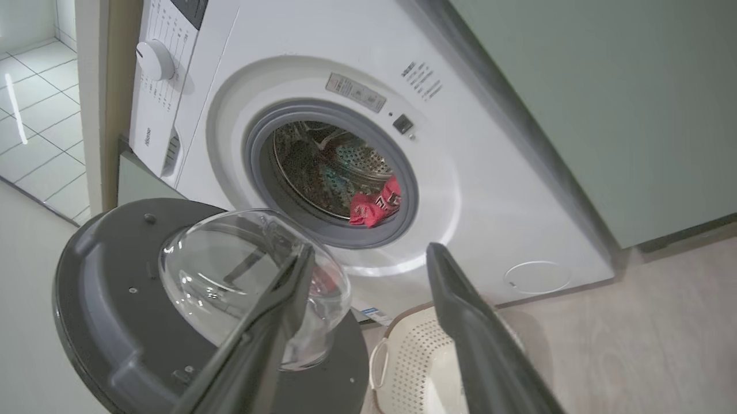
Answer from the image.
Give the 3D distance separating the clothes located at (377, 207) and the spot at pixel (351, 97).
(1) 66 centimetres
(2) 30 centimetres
2

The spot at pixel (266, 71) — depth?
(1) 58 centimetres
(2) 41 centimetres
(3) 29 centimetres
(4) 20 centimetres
2

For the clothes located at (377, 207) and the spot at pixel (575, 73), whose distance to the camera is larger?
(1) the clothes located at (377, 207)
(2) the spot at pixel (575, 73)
1

